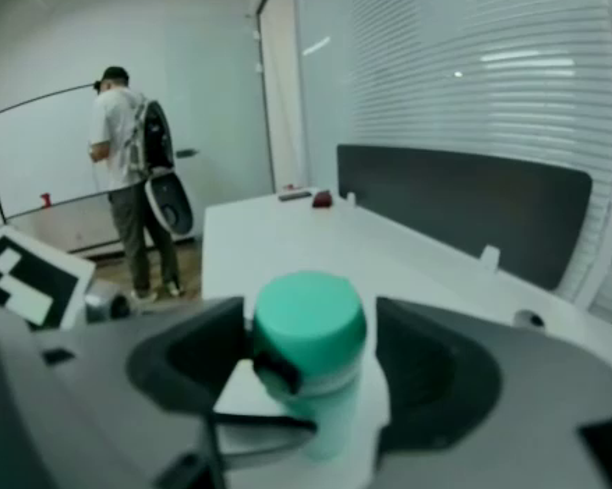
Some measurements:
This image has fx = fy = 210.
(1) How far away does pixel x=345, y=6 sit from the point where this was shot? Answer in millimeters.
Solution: 487 mm, roughly.
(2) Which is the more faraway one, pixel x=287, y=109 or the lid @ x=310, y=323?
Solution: Pixel x=287, y=109 lies farther out.
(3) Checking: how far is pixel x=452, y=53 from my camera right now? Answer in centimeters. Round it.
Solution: Somewhere near 31 cm.
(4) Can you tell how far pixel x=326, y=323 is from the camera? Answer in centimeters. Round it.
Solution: Roughly 9 cm.
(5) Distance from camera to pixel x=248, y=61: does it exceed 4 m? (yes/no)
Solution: No.
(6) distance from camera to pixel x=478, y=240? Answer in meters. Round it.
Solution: It's about 0.42 m away.
